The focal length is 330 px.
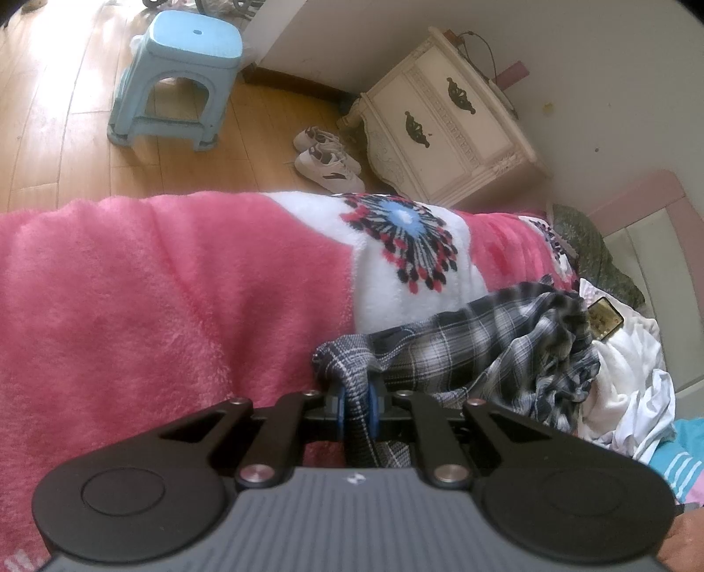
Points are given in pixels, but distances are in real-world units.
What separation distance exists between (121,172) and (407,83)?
36.27 inches

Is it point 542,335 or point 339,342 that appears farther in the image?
point 542,335

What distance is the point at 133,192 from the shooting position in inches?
23.10

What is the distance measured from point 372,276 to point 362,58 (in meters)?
1.218

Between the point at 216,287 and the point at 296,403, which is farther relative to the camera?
the point at 216,287

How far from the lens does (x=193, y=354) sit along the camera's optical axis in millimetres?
110

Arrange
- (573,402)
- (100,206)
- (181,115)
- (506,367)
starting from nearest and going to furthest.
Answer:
(100,206)
(506,367)
(573,402)
(181,115)

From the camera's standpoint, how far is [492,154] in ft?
2.692

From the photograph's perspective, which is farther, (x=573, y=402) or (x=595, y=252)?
(x=595, y=252)

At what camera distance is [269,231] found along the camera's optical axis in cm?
16.1

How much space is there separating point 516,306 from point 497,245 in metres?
0.110

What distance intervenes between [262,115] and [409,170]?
0.527 meters

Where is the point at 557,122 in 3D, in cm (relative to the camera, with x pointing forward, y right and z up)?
(96.4, 79.0, 68.7)

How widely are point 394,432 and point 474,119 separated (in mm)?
988

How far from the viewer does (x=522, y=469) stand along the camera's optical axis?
2.24 inches

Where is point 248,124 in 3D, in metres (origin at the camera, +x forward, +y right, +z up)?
(0.883, -0.334, 0.541)

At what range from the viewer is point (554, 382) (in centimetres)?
32.0

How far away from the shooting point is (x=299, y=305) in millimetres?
154

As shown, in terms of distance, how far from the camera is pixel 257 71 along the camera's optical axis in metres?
0.928

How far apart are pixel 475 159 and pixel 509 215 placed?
1.216ft

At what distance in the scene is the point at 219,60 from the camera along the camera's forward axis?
0.533 m

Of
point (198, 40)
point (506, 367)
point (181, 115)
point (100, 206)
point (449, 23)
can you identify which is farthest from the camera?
point (449, 23)

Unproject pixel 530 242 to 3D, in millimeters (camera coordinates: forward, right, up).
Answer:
(512, 308, 97)
